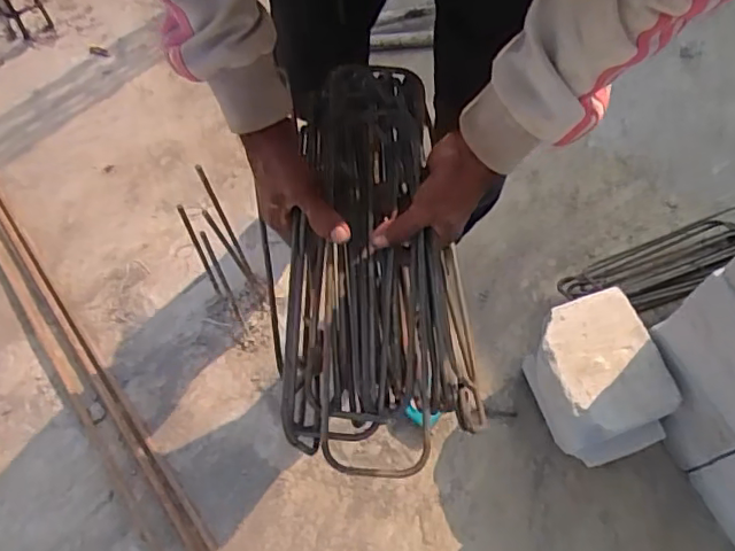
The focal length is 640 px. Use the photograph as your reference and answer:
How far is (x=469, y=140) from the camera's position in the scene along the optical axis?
0.56 metres

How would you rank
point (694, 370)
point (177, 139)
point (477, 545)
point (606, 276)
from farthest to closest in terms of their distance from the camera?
point (177, 139), point (606, 276), point (477, 545), point (694, 370)

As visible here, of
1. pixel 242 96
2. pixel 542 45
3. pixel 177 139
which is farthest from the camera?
pixel 177 139

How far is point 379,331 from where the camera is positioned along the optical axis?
610 mm

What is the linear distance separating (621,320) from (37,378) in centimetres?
103.3

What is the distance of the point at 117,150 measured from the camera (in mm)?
1426

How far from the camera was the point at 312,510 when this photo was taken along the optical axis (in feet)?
3.46

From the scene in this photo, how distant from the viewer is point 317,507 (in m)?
1.06

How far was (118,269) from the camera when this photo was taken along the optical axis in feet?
4.21

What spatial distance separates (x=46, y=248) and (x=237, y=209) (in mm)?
389

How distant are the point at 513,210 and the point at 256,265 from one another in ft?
1.75

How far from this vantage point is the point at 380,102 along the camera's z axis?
659mm

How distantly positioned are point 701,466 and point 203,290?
912 mm

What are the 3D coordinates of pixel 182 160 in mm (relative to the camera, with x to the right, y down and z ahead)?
(-414, -257, 1425)

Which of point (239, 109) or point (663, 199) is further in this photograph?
point (663, 199)

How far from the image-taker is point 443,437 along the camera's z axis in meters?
1.11

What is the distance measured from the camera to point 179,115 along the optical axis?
1.51 metres

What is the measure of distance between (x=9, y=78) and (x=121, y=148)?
398 mm

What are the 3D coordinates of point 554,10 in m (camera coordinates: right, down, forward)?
(0.141, -0.200, 0.483)

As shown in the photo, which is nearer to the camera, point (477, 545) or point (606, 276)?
point (477, 545)

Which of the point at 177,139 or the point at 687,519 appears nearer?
the point at 687,519

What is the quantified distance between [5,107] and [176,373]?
0.84 m

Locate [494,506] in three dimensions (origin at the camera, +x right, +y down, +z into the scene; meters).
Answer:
(0.209, 0.381, 1.051)
